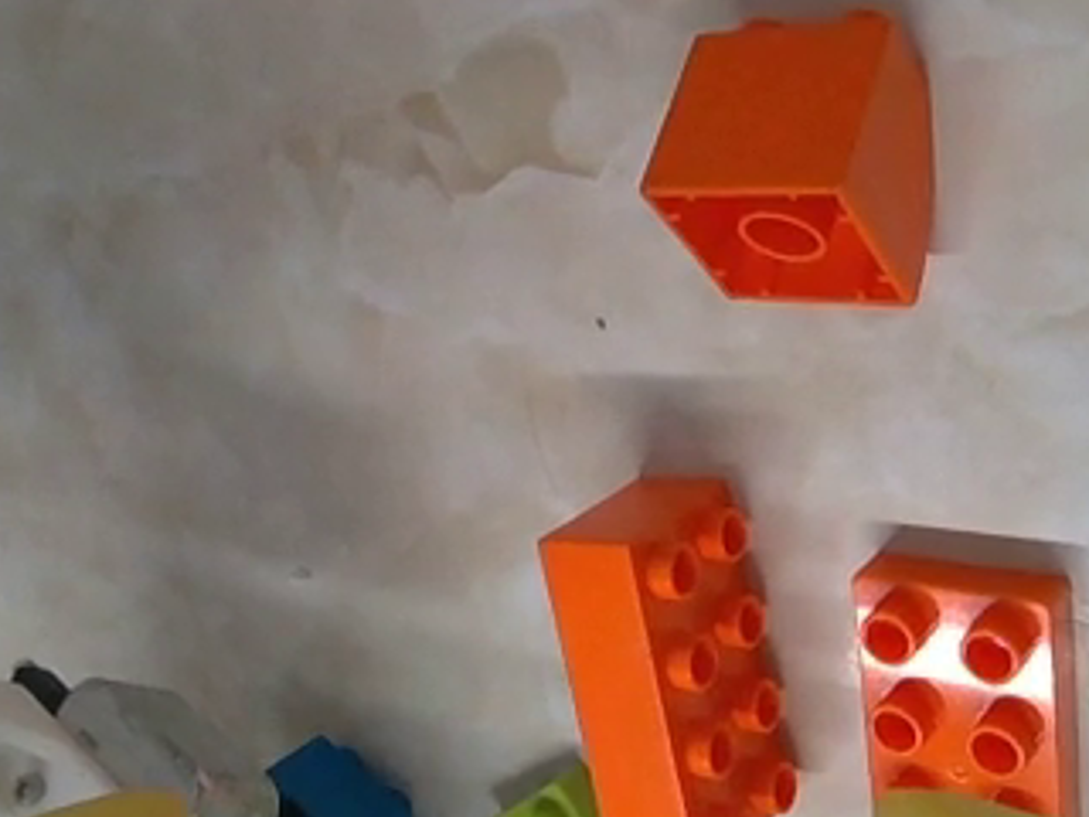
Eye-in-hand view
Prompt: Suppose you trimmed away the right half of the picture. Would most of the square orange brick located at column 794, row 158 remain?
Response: no

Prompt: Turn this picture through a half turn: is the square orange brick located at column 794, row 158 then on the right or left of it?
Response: left

